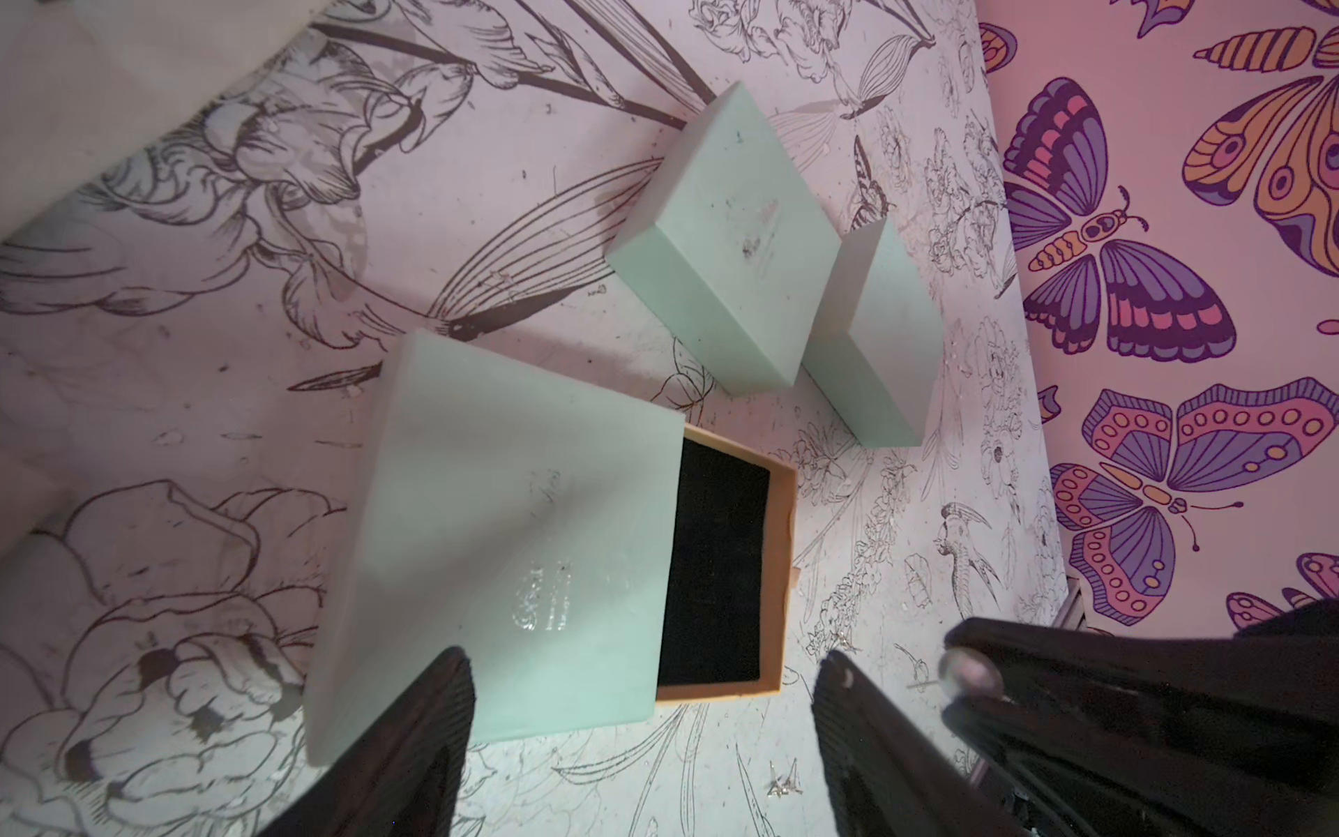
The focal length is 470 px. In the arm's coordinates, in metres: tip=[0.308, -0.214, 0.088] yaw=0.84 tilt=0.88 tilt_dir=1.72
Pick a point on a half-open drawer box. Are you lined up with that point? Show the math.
Half-open drawer box: at (506, 551)
Where the gripper would land, going straight down: (550, 630)
Offset right in the image ≈ -0.014 m
Offset up in the image ≈ 0.021 m
Image right, in the arm's axes = (cos(yaw), sin(yaw)) = (cos(0.84), sin(0.84)) = (0.667, 0.745)
Image up, in the arm's axes = (-sin(yaw), cos(yaw)) = (-0.745, 0.667)
Move = offset right · image right + offset up · image up = -0.014 · (0.667, 0.745) + 0.021 · (-0.745, 0.667) = (-0.025, 0.004) m
New position = tip + move = (0.308, -0.214) + (-0.025, 0.004) = (0.283, -0.210) m
Length of the move = √((-0.025)² + 0.004²) = 0.025 m
Lined up (within 0.02 m)? 0.025 ≥ 0.02, so no
